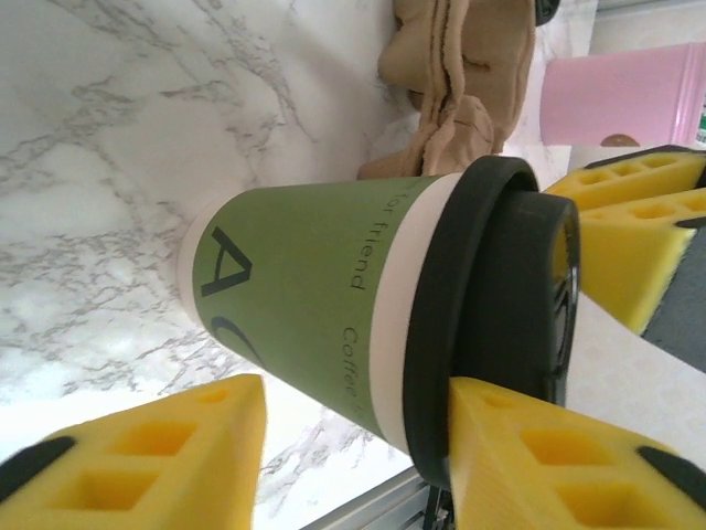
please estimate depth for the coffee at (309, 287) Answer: Roughly 11 cm
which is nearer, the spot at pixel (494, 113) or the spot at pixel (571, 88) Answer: The spot at pixel (494, 113)
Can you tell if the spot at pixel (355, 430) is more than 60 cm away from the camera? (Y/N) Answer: N
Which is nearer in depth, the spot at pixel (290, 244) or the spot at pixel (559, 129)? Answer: The spot at pixel (290, 244)
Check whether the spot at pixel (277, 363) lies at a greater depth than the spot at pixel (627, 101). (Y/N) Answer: N
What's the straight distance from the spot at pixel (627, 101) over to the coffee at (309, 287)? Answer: Roughly 51 cm
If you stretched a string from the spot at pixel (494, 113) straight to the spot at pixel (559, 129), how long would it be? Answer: Roughly 32 cm
